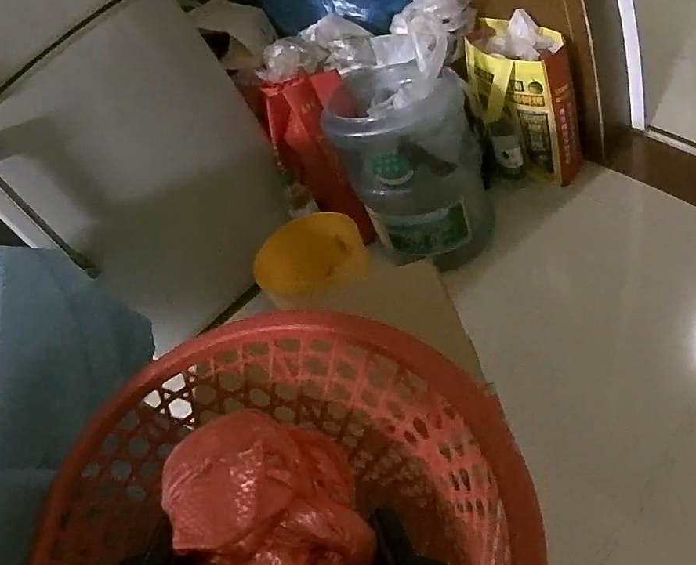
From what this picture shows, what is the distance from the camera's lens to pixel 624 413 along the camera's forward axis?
26.24 inches

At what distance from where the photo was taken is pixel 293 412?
25.7cm

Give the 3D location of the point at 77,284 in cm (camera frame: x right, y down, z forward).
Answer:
(-20.1, -0.6, 32.4)

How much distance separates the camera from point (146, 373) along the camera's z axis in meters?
0.232

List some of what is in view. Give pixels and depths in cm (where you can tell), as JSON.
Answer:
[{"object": "red mesh basket", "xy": [316, 370]}, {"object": "water jug", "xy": [406, 174]}, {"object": "yellow bucket", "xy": [308, 256], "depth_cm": 86.6}]

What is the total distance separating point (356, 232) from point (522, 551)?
2.336 ft

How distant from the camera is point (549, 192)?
3.396 feet

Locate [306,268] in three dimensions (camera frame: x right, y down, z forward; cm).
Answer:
(-7.2, -2.5, 86.1)

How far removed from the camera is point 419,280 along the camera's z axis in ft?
1.275

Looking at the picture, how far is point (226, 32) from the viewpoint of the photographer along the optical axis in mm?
982

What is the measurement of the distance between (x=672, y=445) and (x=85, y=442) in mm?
775

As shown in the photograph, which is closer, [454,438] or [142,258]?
[454,438]

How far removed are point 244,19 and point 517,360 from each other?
97.0 centimetres

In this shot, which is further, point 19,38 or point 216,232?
point 216,232

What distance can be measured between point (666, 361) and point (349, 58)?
2.674ft

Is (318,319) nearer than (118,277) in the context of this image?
Yes

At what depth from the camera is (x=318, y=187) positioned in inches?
40.53

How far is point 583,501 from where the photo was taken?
601mm
